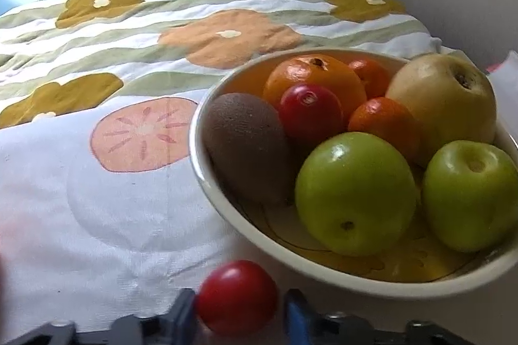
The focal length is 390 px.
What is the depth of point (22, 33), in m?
0.87
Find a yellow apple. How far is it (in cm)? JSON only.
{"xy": [443, 89], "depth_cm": 17.7}
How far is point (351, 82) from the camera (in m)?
0.20
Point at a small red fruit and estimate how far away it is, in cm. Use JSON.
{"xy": [236, 300], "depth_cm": 13.2}
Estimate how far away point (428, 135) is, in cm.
18.6
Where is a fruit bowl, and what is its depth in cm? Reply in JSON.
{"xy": [419, 268], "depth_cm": 16.6}
